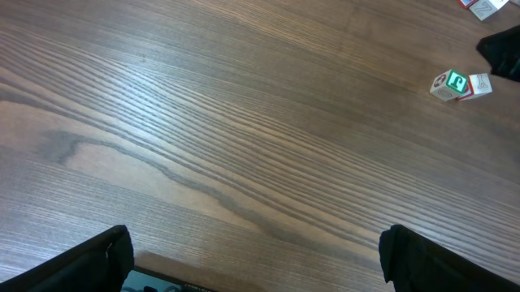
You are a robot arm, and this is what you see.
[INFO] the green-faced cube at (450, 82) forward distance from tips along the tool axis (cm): 31
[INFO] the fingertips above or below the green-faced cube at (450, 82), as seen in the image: below
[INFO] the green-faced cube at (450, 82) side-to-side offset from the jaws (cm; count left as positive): -27
